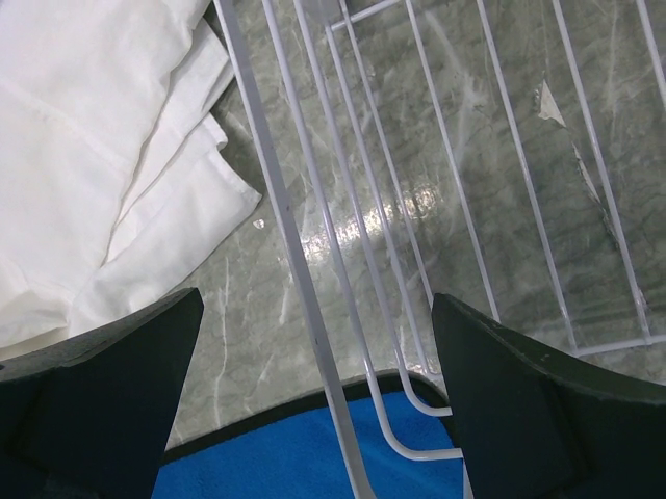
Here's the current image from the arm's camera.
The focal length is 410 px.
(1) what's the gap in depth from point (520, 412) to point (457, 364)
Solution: ~40 millimetres
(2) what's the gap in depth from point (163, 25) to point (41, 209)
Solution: ~59 millimetres
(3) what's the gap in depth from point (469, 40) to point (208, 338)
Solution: ~74 millimetres
